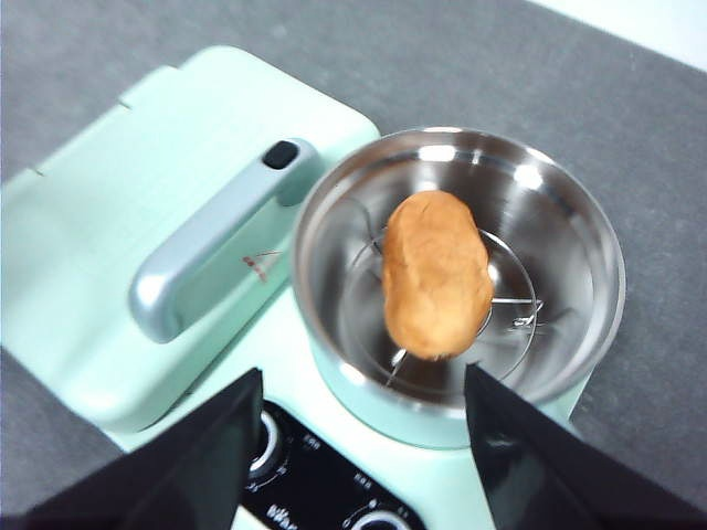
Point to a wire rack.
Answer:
(510, 304)

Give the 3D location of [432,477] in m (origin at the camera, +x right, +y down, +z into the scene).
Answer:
(0.037, 0.114, 0.267)

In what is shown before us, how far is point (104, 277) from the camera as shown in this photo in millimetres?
287

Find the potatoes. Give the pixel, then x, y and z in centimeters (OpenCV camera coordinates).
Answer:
[436, 273], at (3.5, 0.5, 23.4)

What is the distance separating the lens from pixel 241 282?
0.944 ft

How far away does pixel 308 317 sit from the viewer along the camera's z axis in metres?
0.22

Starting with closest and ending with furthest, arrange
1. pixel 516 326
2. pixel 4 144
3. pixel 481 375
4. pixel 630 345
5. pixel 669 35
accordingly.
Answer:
1. pixel 481 375
2. pixel 516 326
3. pixel 630 345
4. pixel 4 144
5. pixel 669 35

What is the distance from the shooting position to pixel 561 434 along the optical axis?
0.287 feet

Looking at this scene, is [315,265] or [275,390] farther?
[275,390]

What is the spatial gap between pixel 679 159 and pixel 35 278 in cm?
50.6

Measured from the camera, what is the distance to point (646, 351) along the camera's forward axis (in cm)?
35.8

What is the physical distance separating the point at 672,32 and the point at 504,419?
0.55m

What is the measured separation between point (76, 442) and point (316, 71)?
15.13 inches

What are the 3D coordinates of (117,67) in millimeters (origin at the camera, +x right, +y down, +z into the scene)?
(-248, -198, 507)

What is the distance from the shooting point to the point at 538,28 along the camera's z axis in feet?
1.75

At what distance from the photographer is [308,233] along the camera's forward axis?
0.822ft

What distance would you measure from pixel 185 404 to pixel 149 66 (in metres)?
0.38

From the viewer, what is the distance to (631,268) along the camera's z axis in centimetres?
39.1

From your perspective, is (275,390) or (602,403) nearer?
(275,390)
